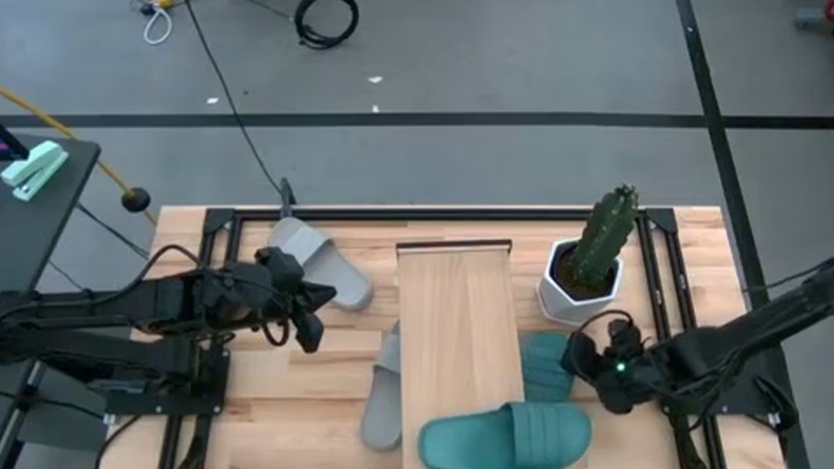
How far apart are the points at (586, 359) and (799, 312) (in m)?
0.29
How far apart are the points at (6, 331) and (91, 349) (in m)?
0.13
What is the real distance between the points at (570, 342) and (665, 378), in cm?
15.2
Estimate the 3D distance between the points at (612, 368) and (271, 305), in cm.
53.0
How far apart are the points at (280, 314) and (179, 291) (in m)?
0.14
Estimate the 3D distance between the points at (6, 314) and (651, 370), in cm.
84.7
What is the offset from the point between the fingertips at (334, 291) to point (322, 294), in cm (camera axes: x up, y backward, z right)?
-0.6, 3.4, -1.3
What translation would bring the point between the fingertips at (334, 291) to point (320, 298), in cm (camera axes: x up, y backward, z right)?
-1.1, 3.9, -1.5
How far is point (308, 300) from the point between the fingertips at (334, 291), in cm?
7.7
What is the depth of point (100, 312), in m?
0.71
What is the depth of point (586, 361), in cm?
87.5
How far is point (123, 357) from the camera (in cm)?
85.3
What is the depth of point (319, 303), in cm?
87.3
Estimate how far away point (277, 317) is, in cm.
81.8
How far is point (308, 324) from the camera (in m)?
0.79
